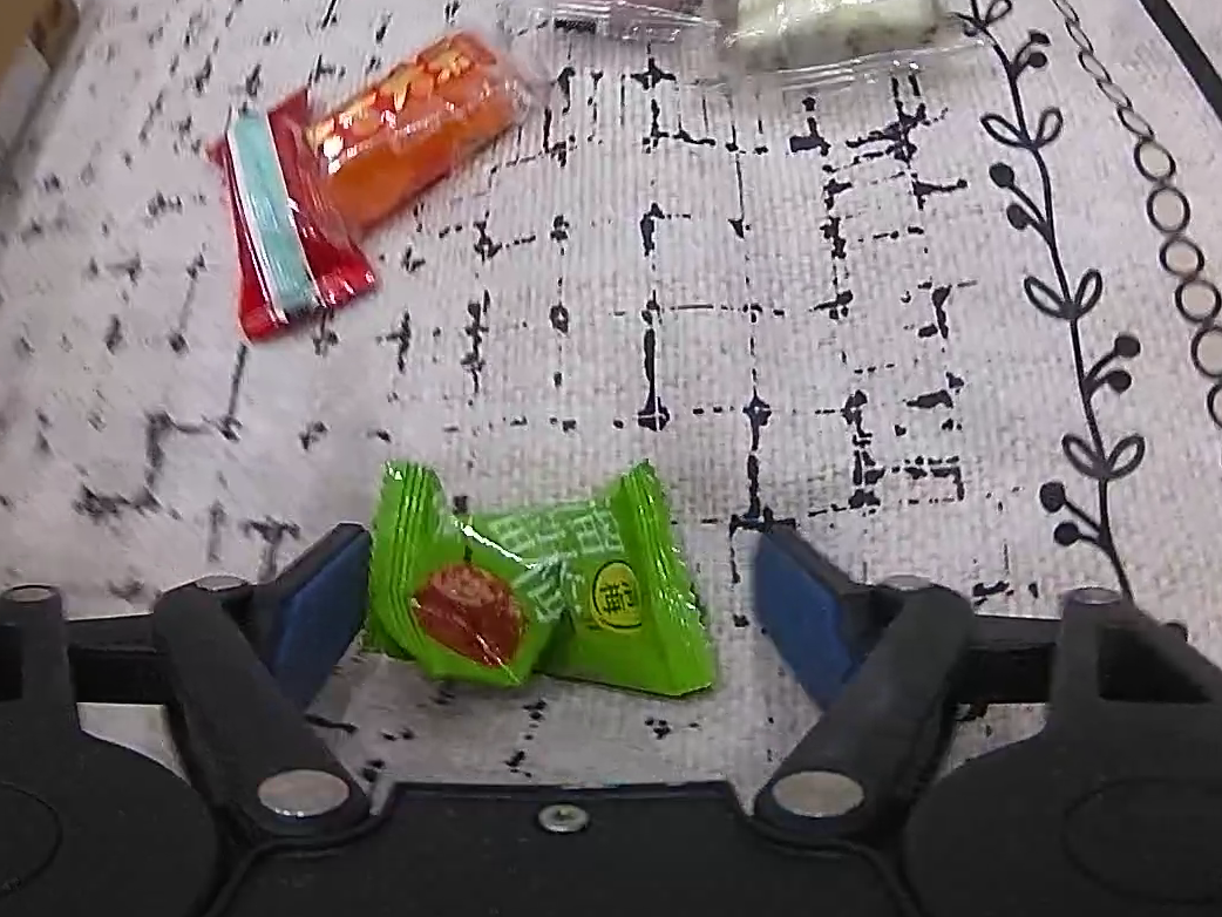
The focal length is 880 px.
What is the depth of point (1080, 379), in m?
0.143
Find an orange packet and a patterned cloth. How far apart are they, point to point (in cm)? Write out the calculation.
Orange packet: pixel (411, 127), depth ≈ 19.6 cm
Patterned cloth: pixel (1114, 296), depth ≈ 14.8 cm
Offset across the image ≈ 14.9 cm
Depth offset = 19.6 − 14.8 = 4.8 cm
Straight-line distance = √(offset across the image² + depth offset²) = √(14.9² + 4.8²) = 15.7 cm
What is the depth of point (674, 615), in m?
0.131
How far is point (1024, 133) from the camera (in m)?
0.166
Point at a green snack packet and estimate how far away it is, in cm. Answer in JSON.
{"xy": [632, 630], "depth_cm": 13.1}
